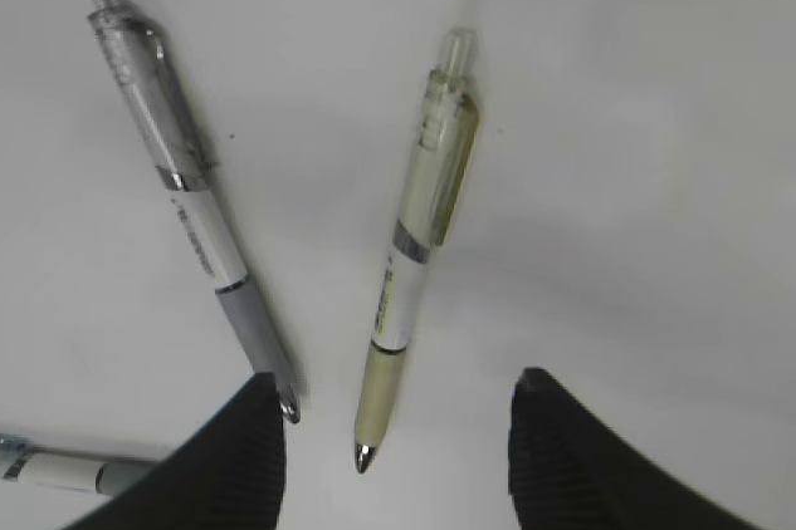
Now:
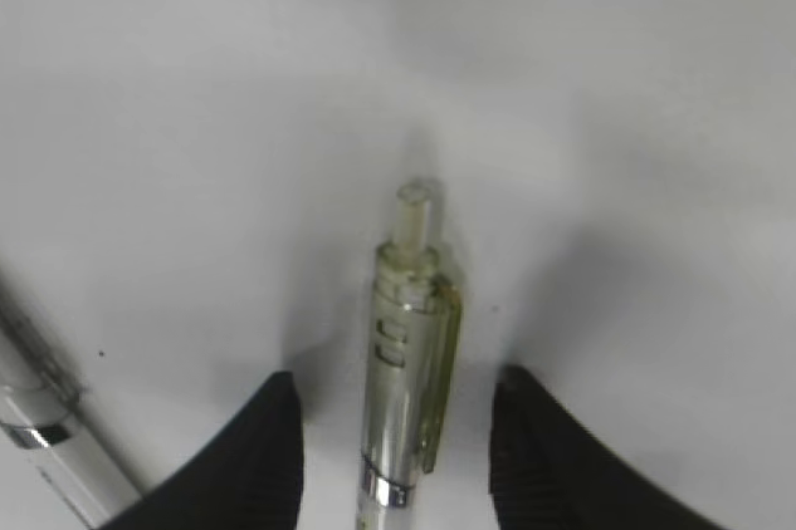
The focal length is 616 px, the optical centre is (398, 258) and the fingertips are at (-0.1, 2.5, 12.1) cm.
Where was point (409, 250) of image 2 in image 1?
[451, 72]
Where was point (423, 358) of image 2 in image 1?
[449, 148]
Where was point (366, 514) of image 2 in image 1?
[393, 265]
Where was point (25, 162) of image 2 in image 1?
out of view
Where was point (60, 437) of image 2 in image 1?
[194, 188]
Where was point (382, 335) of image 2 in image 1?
[425, 129]
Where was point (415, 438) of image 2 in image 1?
[434, 209]
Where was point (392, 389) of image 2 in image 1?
[425, 167]
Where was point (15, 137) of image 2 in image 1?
out of view
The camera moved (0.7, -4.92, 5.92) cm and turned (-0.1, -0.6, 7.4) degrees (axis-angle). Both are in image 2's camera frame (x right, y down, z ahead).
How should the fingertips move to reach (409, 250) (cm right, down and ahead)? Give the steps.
Match in image 1: (451, 72)
Lens distortion: small
With the camera's turn undone = (451, 72) rotated by (0.1, 0.6, -7.4) degrees = (433, 65)
Parallax in y = 65 − 250 = -185 px
Pixels from centre = 65 − 258 = -193 px
Depth = (focal length × move down − pixels from centre × move ahead) ÷ parallax = (616 × (-4.92) − (-193) × 5.92) ÷ (-185) = (-3030.72 − (-1142.56)) ÷ (-185) = -1888.16 ÷ (-185) = 10.2 cm
Right of the camera = (x − centre x) × depth ÷ focal length = (409 − 398) × 10.2 ÷ 616 = 0.2 cm
Down from the camera = (y − centre y) × depth ÷ focal length = (250 − 258) × 10.2 ÷ 616 = -0.1 cm
Offset = (right, down, depth) − fingertips = (0.2, -0.1, 10.2) − (-0.1, 2.5, 12.1) = (0.3, -2.6, -1.9) cm
Between the fingers? no
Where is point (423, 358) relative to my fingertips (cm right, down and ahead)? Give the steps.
Match in image 1: (449, 148)
Lens distortion: small
With the camera's turn undone = (449, 148) rotated by (0.1, 0.6, -7.4) degrees = (441, 141)
Parallax in y = 141 − 358 = -217 px
Pixels from centre = 141 − 258 = -117 px
Depth = (focal length × move down − pixels from centre × move ahead) ÷ parallax = (616 × (-4.92) − (-117) × 5.92) ÷ (-217) = (-3030.72 − (-692.64)) ÷ (-217) = -2338.08 ÷ (-217) = 10.8 cm
Right of the camera = (x − centre x) × depth ÷ focal length = (423 − 398) × 10.8 ÷ 616 = 0.4 cm
Down from the camera = (y − centre y) × depth ÷ focal length = (358 − 258) × 10.8 ÷ 616 = 1.8 cm
Offset = (right, down, depth) − fingertips = (0.4, 1.8, 10.8) − (-0.1, 2.5, 12.1) = (0.5, -0.7, -1.3) cm
Between the fingers? maybe
